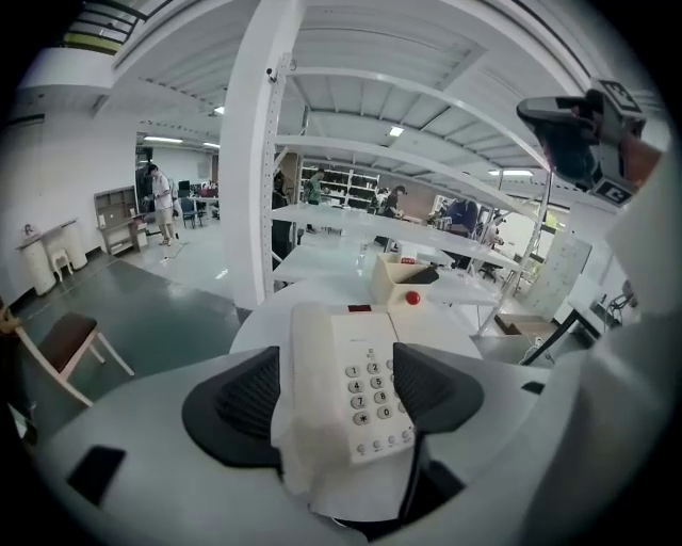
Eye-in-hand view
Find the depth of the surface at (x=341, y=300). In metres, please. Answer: 0.395
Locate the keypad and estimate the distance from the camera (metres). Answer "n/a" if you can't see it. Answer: (x=379, y=399), 0.158 m
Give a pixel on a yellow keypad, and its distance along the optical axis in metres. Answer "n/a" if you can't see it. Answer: n/a
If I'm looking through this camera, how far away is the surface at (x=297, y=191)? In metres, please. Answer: 1.316
